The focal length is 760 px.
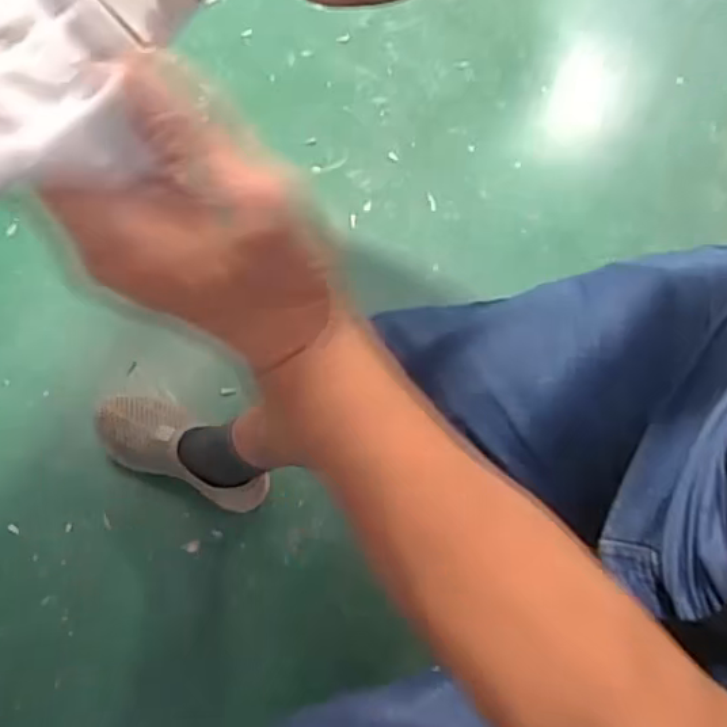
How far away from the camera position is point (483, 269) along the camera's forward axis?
3.907ft

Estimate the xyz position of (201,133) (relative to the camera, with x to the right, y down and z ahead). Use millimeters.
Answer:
(-45, -63, 204)

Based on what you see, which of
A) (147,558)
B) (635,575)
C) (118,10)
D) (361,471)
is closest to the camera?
(118,10)

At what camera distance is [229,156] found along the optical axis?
0.21m

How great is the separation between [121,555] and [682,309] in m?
0.74

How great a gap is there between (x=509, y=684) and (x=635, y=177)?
1.19 metres

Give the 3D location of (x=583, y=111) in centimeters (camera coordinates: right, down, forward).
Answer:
(36.1, -42.3, 132.9)

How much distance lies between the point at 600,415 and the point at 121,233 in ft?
1.28

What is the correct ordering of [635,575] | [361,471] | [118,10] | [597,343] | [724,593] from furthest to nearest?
1. [597,343]
2. [635,575]
3. [724,593]
4. [361,471]
5. [118,10]

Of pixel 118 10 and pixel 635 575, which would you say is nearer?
pixel 118 10

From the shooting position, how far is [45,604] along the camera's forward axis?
0.93 metres

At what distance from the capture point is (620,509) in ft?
1.61

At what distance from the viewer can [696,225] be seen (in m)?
1.28

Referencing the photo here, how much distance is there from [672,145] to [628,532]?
101.9 cm

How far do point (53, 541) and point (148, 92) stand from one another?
2.944 feet

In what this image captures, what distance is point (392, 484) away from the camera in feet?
0.85

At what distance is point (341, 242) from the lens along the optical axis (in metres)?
1.15

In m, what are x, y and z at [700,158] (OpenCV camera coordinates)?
(0.541, -0.337, 1.317)

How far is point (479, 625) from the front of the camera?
26.5cm

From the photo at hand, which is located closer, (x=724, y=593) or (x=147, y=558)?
(x=724, y=593)

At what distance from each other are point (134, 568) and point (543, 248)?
776 mm

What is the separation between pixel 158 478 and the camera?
3.344 ft
